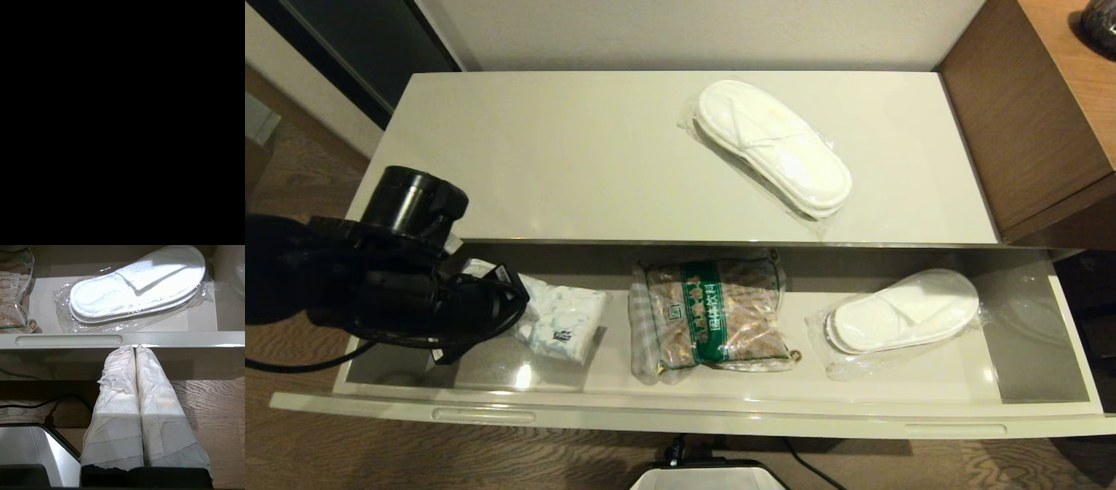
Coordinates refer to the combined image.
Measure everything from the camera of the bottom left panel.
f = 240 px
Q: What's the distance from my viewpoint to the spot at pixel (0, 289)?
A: 0.464 m
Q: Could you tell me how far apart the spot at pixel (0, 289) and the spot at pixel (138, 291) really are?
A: 0.274 m
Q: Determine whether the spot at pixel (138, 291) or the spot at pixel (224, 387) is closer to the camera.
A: the spot at pixel (138, 291)
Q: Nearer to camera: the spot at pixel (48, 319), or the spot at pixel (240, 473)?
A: the spot at pixel (48, 319)
